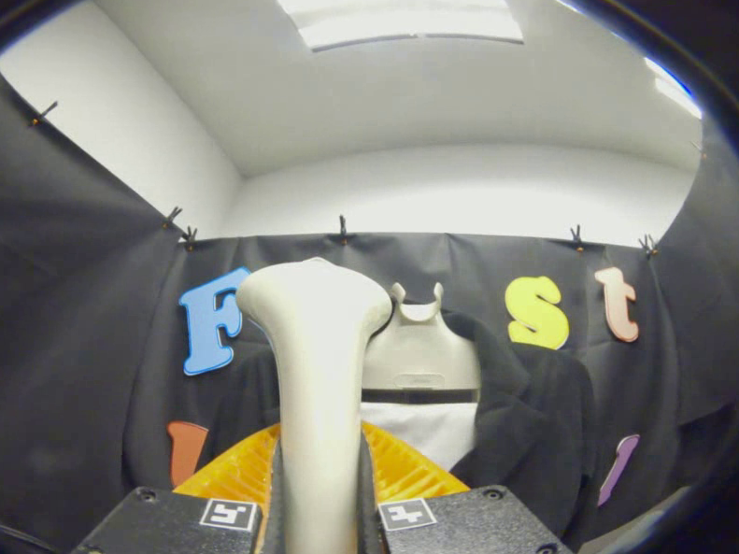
Taking depth into account, the dark fabric jacket at (523, 410) and the cream plastic garment steamer handle at (318, 429) are eight inches apart.
Comparing the spot at pixel (416, 467) with the dark fabric jacket at (523, 410), the object at greater depth is the dark fabric jacket at (523, 410).
distance from the spot at pixel (327, 190) to the white shirt at (434, 429) is roughly sixty-six inches
The Euclidean distance from the spot at pixel (127, 235) to the spot at pixel (149, 385) measures twenty inches.
By my estimate, the spot at pixel (348, 394) is five inches from the camera.
The camera sees the spot at pixel (248, 490) at a depth of three inches.
From the camera's viewpoint, the farther of the cream plastic garment steamer handle at (318, 429) and the white shirt at (434, 429) is the white shirt.
The depth of the spot at pixel (127, 235) is twenty-six inches.
